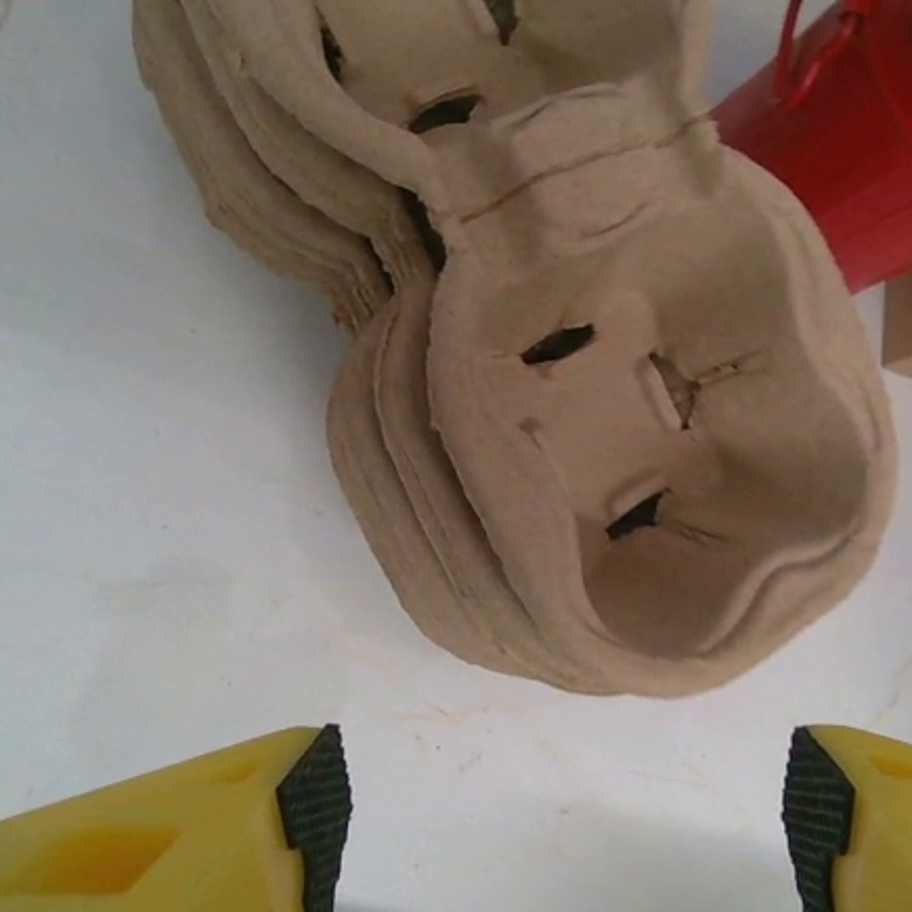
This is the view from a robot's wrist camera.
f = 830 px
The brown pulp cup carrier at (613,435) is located 12.2 cm from the end effector's fingertips.
